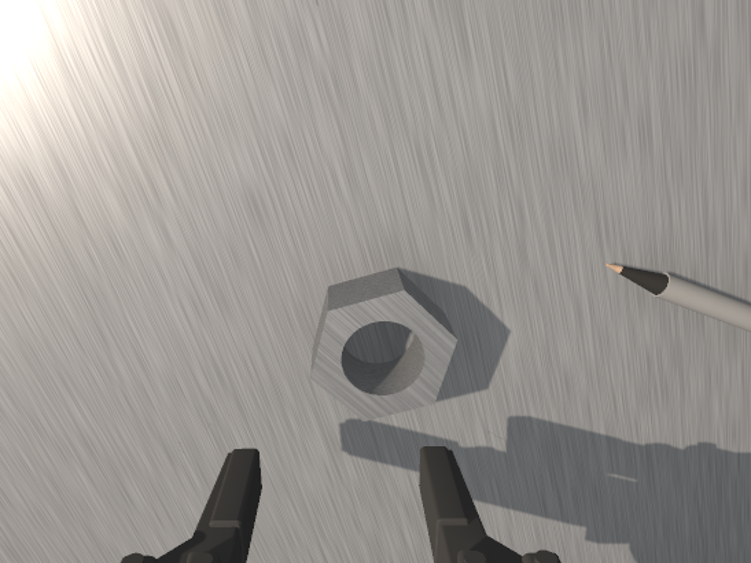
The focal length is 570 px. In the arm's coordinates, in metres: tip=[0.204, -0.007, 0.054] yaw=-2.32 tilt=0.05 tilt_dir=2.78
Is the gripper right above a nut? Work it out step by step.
Nut: pixel (396, 375)
Where the gripper would land: (338, 407)
Error right in the picture ≈ 0.019 m
Error up in the picture ≈ 0.018 m
Picture right, in the arm's axes = (cos(yaw), sin(yaw)) = (cos(-2.32), sin(-2.32)) = (-0.681, -0.732)
Picture up, in the arm's axes = (-sin(yaw), cos(yaw)) = (0.732, -0.681)
Move = error right × picture right + error up × picture up = 0.019 × (-0.681, -0.732) + 0.018 × (0.732, -0.681) = (0.000, -0.026) m
Target = tip + move = (0.204, -0.007) + (0.000, -0.026) = (0.204, -0.033) m
Length of the move = √(0.000² + (-0.026)²) = 0.026 m
Lined up (within 0.02 m)? 0.026 ≥ 0.02, so no
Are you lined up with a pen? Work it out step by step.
Pen: pixel (700, 300)
Where the gripper would land: (338, 407)
Error right in the picture ≈ 0.111 m
Error up in the picture ≈ 0.041 m
Picture right, in the arm's axes = (cos(yaw), sin(yaw)) = (cos(-2.32), sin(-2.32)) = (-0.681, -0.732)
Picture up, in the arm's axes = (-sin(yaw), cos(yaw)) = (0.732, -0.681)
Move = error right × picture right + error up × picture up = 0.111 × (-0.681, -0.732) + 0.041 × (0.732, -0.681) = (-0.046, -0.109) m
Target = tip + move = (0.204, -0.007) + (-0.046, -0.109) = (0.158, -0.116) m
Length of the move = √((-0.046)² + (-0.109)²) = 0.118 m
Lined up (within 0.02 m)? 0.118 ≥ 0.02, so no
